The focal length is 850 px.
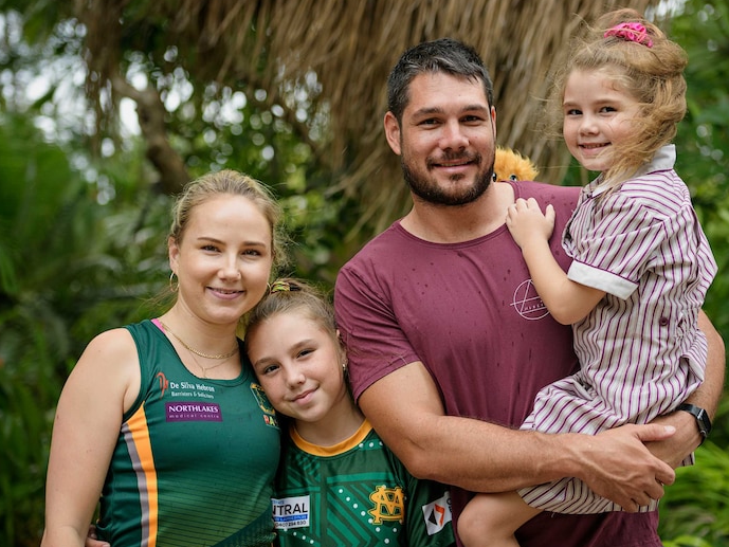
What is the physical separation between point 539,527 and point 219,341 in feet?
3.38

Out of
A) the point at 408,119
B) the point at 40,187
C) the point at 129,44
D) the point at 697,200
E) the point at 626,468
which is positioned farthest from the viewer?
the point at 40,187

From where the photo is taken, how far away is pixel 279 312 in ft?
8.13

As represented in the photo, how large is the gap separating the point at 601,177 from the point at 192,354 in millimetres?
1202

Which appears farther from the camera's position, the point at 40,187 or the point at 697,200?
the point at 40,187

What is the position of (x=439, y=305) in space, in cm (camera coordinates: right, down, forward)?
(21, 9, 232)

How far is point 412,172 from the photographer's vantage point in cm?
244

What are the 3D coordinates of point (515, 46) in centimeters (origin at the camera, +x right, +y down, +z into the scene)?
(63, -95, 354)

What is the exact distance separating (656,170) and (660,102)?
18 centimetres

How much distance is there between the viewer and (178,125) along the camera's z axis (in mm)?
5780

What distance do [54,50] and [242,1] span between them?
2355 millimetres

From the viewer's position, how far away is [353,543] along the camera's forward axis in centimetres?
234

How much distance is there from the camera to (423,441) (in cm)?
218

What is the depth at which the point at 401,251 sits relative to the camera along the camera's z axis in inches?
96.6

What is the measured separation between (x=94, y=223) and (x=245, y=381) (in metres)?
6.58

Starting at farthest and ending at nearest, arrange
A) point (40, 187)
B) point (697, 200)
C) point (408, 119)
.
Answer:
point (40, 187), point (697, 200), point (408, 119)

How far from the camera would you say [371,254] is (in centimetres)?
247

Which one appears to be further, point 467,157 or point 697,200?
point 697,200

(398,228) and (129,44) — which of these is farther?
(129,44)

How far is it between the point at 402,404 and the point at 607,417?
1.73 feet

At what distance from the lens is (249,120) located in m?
5.36

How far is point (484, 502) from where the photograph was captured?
222 centimetres

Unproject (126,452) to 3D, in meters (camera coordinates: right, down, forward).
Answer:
(-0.59, 0.44, 2.14)
